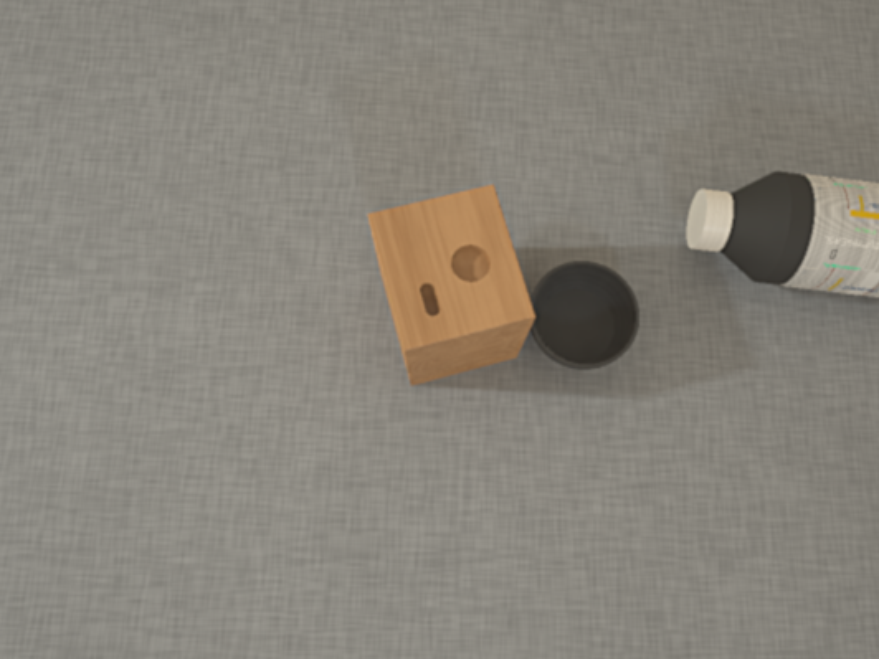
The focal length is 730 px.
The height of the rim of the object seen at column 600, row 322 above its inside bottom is 2 cm.
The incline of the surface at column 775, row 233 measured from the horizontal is 45°.
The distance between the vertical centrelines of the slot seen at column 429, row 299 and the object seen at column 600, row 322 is 8 cm.
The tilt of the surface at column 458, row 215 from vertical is 90°.
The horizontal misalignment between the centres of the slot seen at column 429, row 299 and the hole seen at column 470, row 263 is 2 cm.
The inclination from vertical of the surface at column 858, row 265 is 38°.
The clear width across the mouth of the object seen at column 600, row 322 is 5 cm.
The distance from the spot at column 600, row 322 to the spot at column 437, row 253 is 11 cm.
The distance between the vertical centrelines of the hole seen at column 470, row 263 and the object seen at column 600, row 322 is 6 cm.
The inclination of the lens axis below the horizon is 75°.
